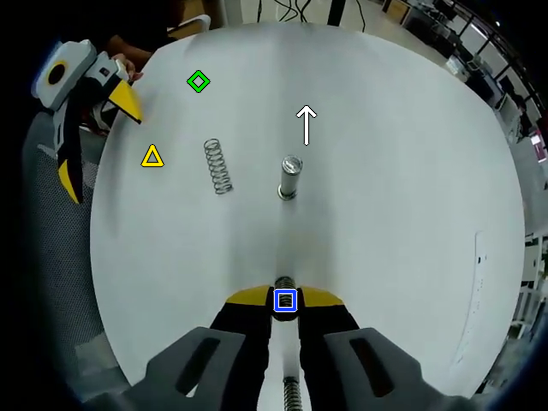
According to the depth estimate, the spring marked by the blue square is 3.9 in from the camera.
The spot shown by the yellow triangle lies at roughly 6.3 in from the camera.
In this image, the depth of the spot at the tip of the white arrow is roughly 6.8 in.
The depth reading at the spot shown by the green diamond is 7.1 in.
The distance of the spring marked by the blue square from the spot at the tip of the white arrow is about 7.2 in.
